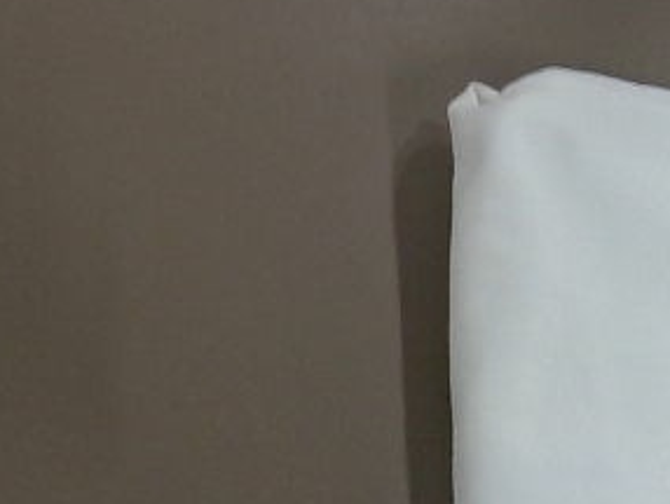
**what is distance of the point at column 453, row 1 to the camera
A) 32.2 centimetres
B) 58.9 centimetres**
A)

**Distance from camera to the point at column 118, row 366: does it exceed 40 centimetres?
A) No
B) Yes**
A)

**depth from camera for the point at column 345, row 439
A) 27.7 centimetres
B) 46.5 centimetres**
A)

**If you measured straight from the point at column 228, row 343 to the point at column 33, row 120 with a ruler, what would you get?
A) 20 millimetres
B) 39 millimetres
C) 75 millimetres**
C)

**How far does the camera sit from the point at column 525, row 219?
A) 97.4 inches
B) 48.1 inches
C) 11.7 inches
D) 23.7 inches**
C)

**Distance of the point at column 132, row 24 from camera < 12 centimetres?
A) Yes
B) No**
B)

